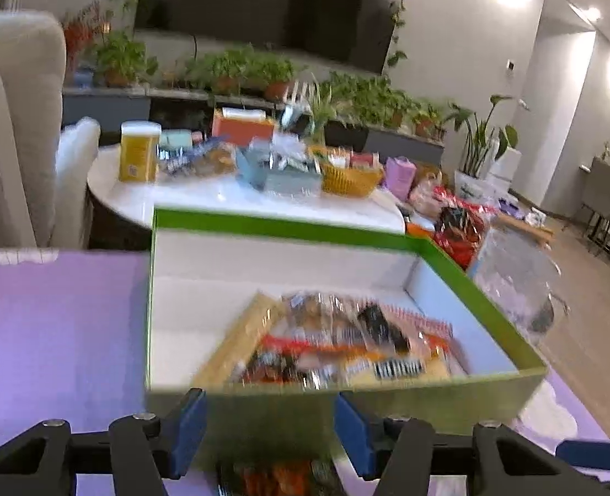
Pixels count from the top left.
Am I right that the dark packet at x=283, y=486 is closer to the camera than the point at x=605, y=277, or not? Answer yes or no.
yes

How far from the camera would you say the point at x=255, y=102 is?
7.6 feet

